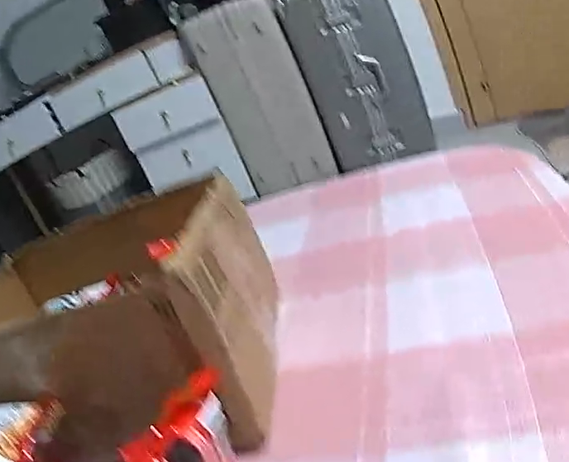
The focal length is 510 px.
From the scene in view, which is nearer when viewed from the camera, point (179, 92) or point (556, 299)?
point (556, 299)

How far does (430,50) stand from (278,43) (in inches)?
30.56

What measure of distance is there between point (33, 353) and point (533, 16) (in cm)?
229.3

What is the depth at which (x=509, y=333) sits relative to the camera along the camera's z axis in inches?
10.37

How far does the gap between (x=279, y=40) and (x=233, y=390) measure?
1504mm

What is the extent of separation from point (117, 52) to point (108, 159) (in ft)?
1.390

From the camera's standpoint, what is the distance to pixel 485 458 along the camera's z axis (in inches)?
7.68

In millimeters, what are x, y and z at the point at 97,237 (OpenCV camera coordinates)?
(-137, 2, 360)

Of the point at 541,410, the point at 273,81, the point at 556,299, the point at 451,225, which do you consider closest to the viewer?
the point at 541,410

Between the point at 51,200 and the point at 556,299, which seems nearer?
the point at 556,299

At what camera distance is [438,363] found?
0.855 ft

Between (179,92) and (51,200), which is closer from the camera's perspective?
(179,92)

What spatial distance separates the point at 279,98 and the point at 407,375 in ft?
4.840

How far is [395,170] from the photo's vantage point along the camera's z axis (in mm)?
544

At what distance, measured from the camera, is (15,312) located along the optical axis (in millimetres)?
355

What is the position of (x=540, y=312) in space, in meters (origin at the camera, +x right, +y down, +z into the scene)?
(0.152, 0.038, 0.271)

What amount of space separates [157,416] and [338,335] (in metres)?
0.128

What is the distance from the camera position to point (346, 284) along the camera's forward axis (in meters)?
0.364

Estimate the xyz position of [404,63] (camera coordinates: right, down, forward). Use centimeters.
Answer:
(39.7, -55.0, 155.2)

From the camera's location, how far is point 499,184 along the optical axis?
1.446ft

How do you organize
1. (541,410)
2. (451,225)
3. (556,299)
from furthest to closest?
(451,225)
(556,299)
(541,410)

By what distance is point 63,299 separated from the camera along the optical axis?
36.9 cm

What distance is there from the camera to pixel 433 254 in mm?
365
